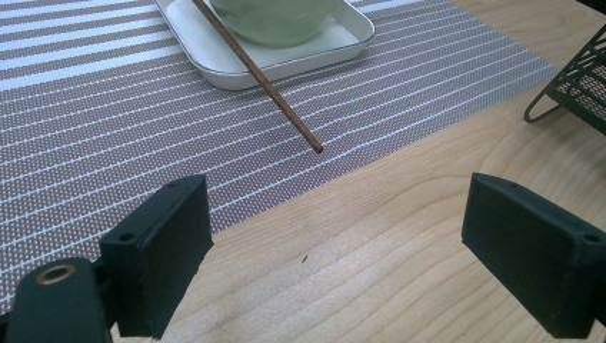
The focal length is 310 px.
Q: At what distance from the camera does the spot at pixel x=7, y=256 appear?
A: 13.8 cm
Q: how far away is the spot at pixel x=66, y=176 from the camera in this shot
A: 16.4 cm
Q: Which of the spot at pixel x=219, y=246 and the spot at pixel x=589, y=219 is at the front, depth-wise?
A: The spot at pixel x=219, y=246
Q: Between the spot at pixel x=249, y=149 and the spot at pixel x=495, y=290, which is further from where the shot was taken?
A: The spot at pixel x=249, y=149
